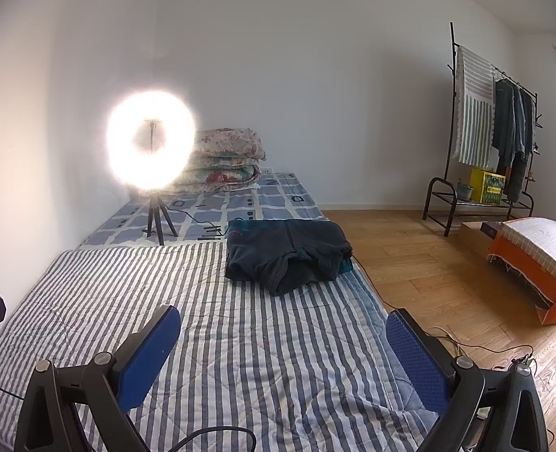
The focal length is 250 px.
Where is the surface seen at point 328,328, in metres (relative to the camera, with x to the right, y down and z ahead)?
(0.098, 0.199, 0.448)

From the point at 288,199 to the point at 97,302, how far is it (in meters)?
0.95

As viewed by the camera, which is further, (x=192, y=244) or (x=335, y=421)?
(x=192, y=244)

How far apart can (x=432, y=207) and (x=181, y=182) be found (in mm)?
2029

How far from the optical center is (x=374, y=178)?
1919 millimetres

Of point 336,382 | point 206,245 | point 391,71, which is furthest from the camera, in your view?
point 391,71

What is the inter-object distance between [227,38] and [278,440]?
79.74 inches

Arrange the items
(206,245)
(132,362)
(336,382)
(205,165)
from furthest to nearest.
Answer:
(205,165) → (206,245) → (336,382) → (132,362)

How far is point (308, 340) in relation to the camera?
41.9 centimetres

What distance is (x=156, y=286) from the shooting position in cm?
56.4

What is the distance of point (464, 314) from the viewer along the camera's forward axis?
844mm

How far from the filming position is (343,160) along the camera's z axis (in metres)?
1.84

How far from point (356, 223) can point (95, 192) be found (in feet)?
5.34

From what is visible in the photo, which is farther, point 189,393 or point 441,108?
point 441,108

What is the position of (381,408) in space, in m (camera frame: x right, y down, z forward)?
(0.157, 0.275, 0.274)

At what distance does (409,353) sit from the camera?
80 millimetres

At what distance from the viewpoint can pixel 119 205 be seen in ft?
3.69

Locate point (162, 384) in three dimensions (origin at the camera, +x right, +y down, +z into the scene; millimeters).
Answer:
(-196, 265, 320)

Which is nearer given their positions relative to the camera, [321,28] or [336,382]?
[336,382]

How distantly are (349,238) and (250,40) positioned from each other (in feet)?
5.09

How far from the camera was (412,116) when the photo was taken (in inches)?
67.37

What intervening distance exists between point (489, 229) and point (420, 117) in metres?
1.07

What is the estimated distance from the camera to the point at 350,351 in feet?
1.28
